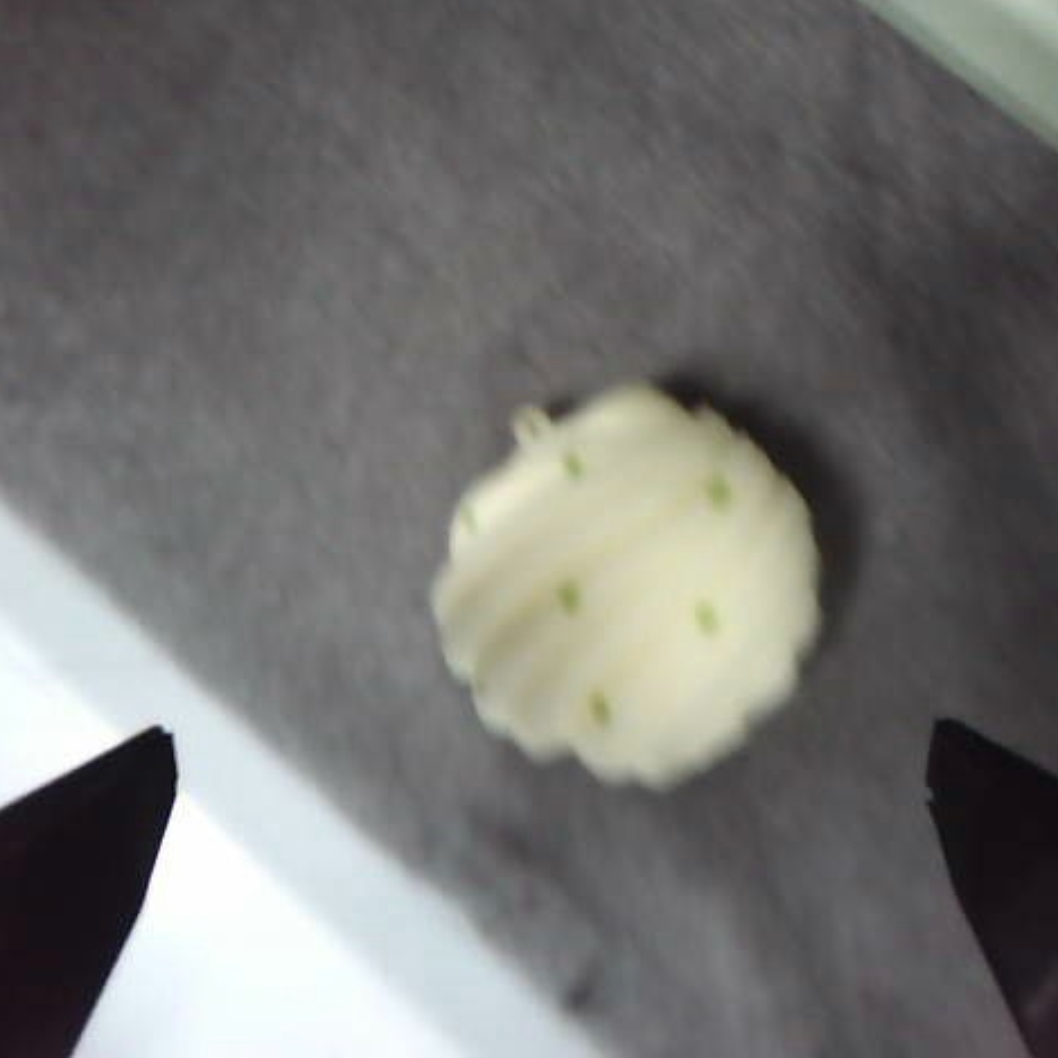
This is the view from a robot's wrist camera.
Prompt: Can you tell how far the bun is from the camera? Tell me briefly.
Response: I'd say 14.4cm.

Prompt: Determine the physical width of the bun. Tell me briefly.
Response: I'd put it at 5.6cm.

